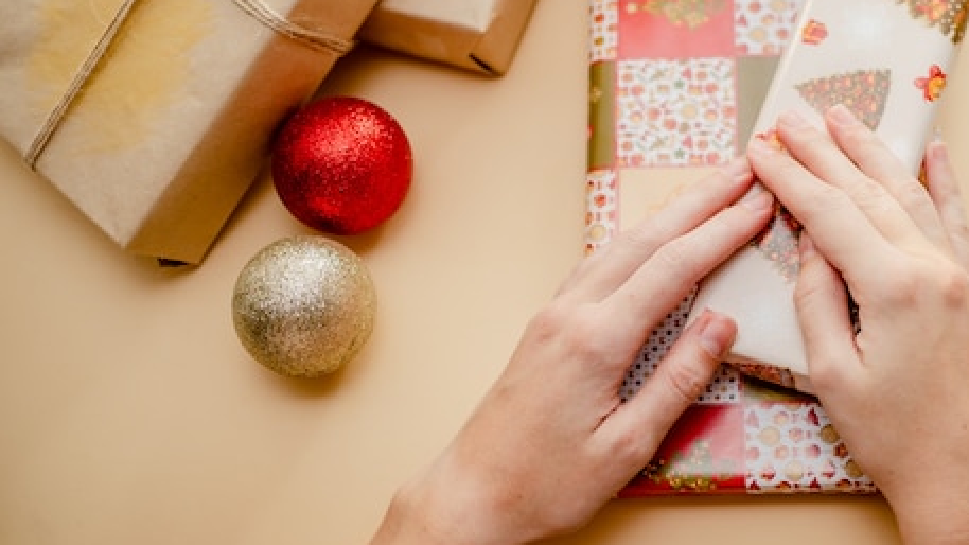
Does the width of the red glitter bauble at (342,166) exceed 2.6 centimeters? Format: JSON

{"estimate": true}

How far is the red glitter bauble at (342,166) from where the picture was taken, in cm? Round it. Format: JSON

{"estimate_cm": 70}

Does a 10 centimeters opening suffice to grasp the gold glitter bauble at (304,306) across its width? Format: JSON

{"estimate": true}

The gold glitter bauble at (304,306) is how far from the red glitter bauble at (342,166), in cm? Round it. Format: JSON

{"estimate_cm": 6}

